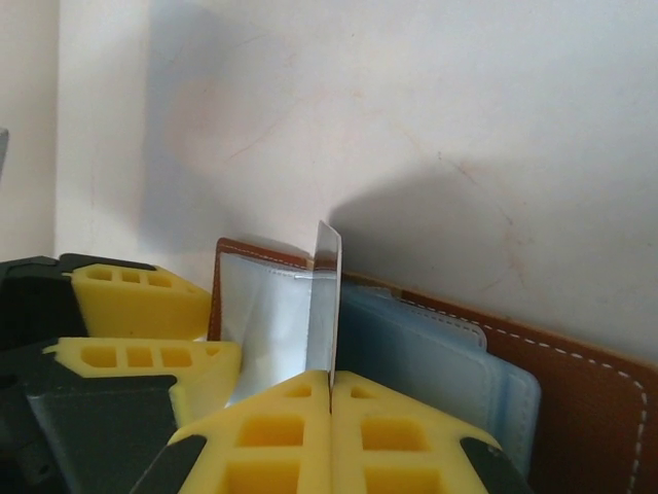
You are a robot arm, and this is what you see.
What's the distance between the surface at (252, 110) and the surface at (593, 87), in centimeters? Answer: 12.4 centimeters.
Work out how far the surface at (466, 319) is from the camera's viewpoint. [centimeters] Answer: 9.5 centimeters.
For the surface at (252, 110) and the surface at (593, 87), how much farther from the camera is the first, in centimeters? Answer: 9.0 centimeters.
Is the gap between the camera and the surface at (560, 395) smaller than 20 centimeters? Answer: Yes.
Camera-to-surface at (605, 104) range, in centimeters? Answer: 7.5 centimeters.
